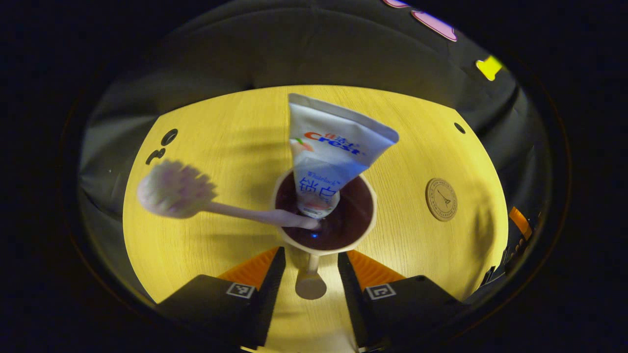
Compute the depth of the spot at column 413, row 254 in camera coordinates.
Answer: It's roughly 17.7 centimeters from the lens.
dist the cup near column 365, row 230 to the spot at column 413, row 254?
Answer: Somewhere around 15.7 centimeters.
Which has the larger distance to the camera, the spot at column 370, row 70 or the cup near column 365, row 230?
Answer: The spot at column 370, row 70 is the farther one.
which is nearer, the spot at column 439, row 133 or the spot at column 383, row 219
Answer: The closer one is the spot at column 383, row 219.
Is the separation between the spot at column 260, row 168 and the camera under 10 centimeters?
Answer: no
At what distance from the camera does the spot at column 425, row 196 appear?
Answer: Roughly 22.1 centimeters.
